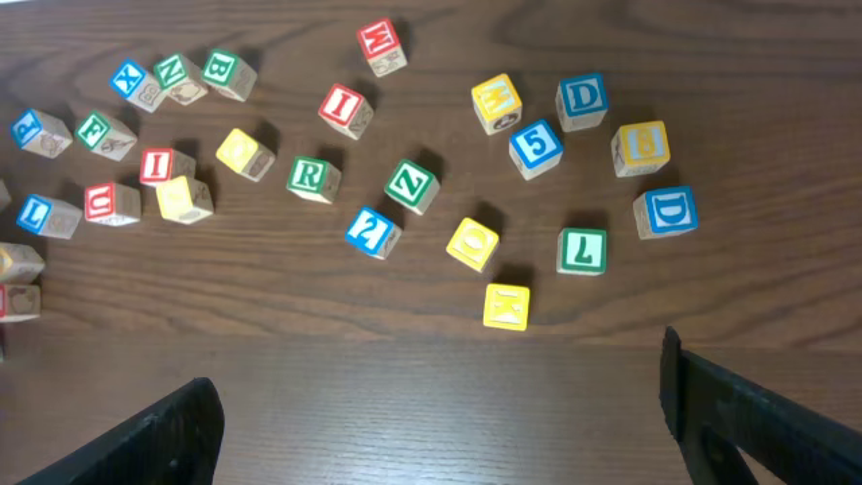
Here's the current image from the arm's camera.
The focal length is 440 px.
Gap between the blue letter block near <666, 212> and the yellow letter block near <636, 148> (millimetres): 16
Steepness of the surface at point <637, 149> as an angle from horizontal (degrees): 4
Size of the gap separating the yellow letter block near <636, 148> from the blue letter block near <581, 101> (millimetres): 16
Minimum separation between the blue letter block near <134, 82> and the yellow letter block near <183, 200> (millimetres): 92
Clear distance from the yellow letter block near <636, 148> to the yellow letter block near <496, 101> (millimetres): 71
